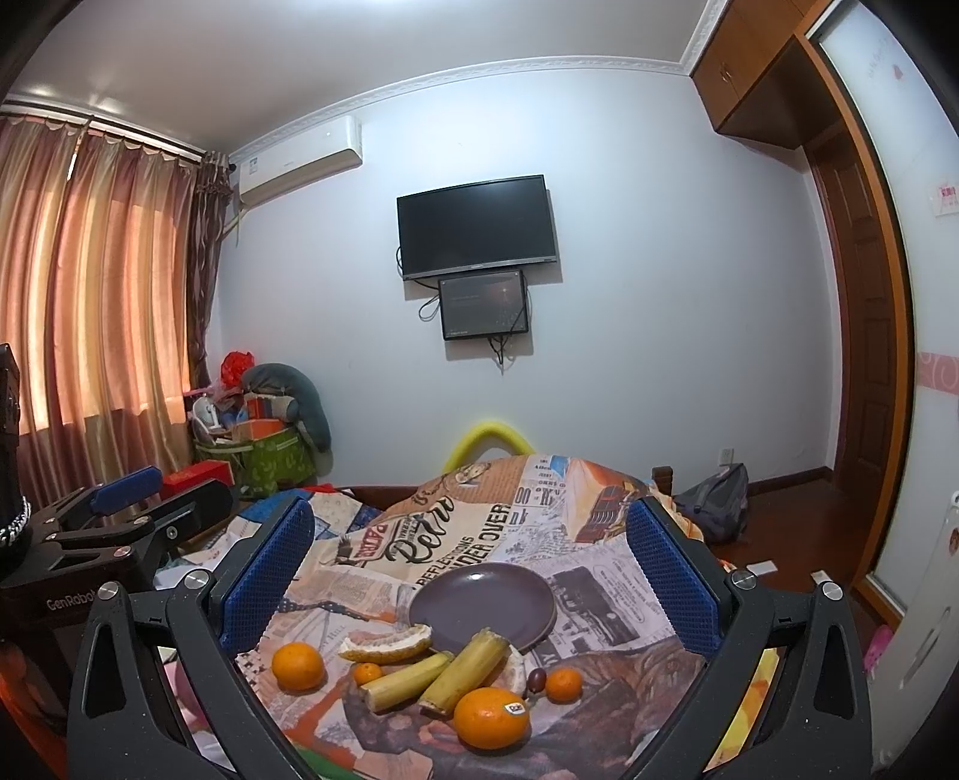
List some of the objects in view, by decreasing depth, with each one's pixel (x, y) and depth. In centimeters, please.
- white air conditioner: [334, 147]; 155.9 cm
- green storage bin: [266, 465]; 155.5 cm
- black television: [507, 222]; 155.3 cm
- dark gray plate: [514, 602]; 44.6 cm
- orange fruit: [364, 673]; 30.3 cm
- dark red grape: [536, 680]; 29.6 cm
- sugarcane piece: [469, 670]; 28.8 cm
- orange fruit: [297, 666]; 28.6 cm
- orange fruit: [563, 685]; 27.0 cm
- sugarcane piece: [383, 693]; 27.0 cm

